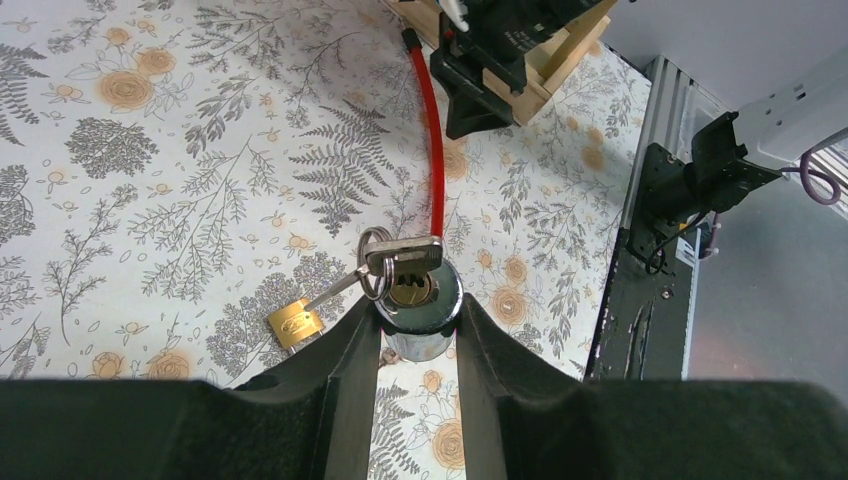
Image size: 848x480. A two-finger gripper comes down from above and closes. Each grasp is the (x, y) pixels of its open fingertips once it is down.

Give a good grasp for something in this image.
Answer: [[269, 292], [326, 346]]

